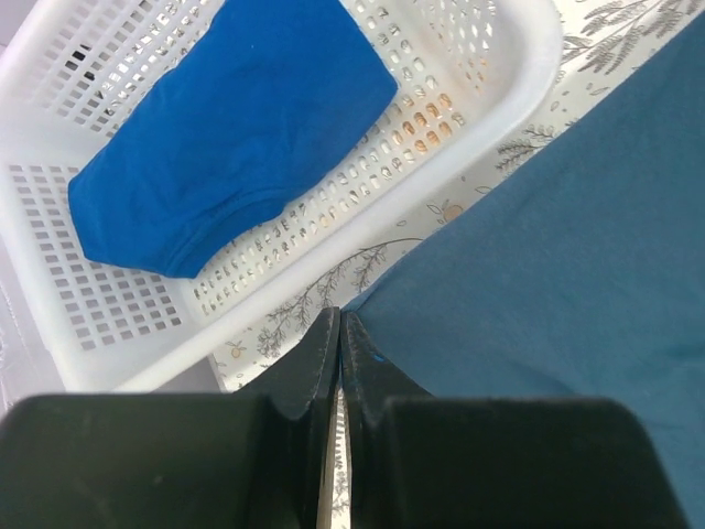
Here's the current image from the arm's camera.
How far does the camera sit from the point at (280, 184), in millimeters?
300 mm.
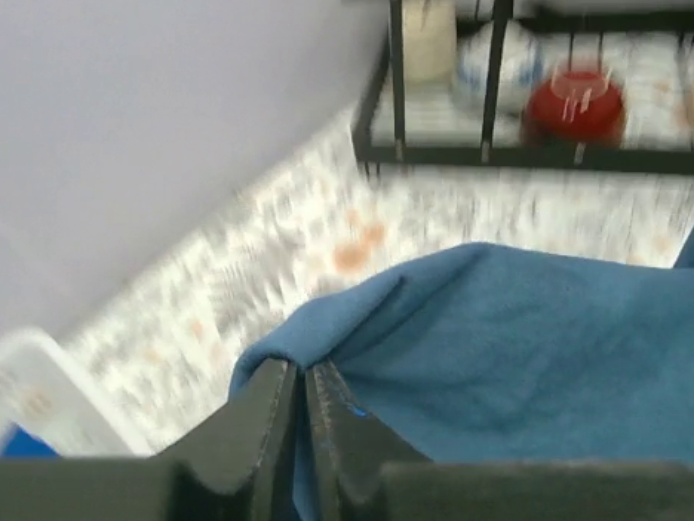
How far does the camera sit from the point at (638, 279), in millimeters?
195 mm.
